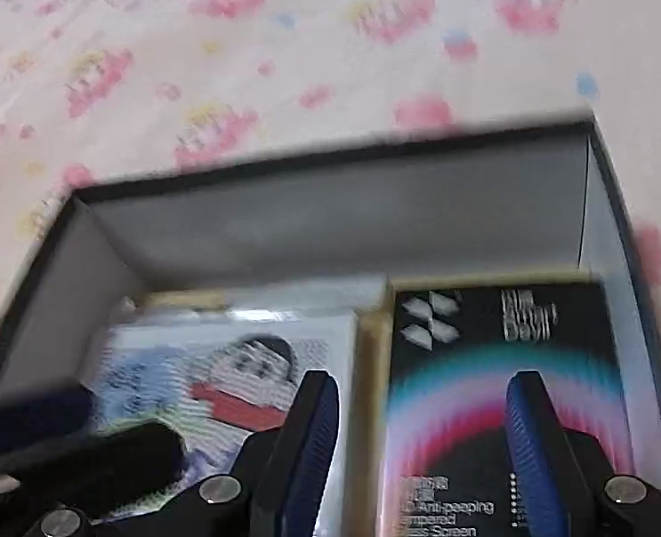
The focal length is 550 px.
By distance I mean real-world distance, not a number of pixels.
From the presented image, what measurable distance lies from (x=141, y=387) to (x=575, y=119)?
0.852 feet

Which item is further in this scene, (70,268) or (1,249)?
(1,249)

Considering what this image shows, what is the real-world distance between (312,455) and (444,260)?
0.216 meters

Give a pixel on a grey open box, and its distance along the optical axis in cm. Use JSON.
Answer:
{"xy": [338, 204], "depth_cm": 28.2}

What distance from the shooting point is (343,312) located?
0.280m

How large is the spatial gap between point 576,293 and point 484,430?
0.081 m

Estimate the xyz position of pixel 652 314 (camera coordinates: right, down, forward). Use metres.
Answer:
(0.107, 0.017, 0.161)

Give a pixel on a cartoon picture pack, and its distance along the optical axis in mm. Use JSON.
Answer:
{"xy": [242, 364], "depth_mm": 273}

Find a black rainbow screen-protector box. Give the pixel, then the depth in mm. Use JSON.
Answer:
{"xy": [480, 399], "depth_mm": 224}

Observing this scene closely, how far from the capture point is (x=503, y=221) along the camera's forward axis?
10.75 inches

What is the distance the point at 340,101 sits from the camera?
0.421 meters

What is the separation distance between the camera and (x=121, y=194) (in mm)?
304

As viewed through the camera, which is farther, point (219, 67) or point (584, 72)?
point (219, 67)

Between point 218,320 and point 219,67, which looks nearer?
point 218,320

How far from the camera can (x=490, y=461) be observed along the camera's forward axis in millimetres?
206

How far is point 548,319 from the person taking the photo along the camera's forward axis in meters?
0.237

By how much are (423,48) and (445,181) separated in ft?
0.686

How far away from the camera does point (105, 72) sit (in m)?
0.539

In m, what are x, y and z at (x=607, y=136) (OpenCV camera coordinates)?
(0.171, -0.083, 0.304)

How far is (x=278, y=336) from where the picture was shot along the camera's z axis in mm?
277
